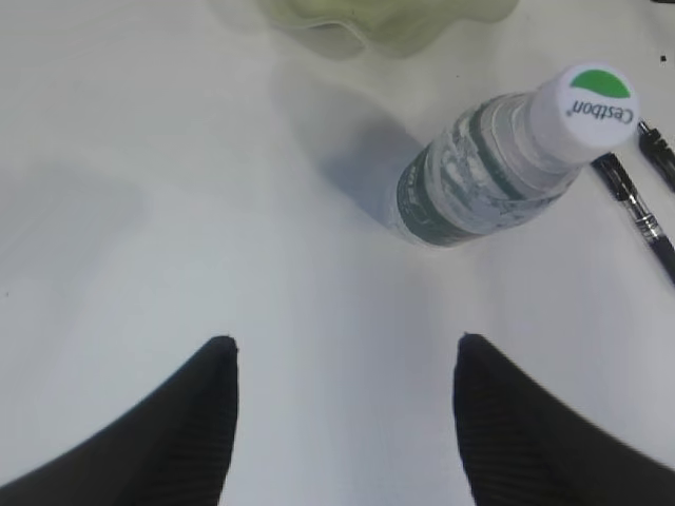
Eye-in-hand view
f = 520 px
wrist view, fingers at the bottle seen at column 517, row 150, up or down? Up
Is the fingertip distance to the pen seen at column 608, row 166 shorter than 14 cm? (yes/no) No
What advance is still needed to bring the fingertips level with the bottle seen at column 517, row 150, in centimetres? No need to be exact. 9 cm
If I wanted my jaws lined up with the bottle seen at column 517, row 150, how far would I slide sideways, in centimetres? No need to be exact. 6 cm to the right
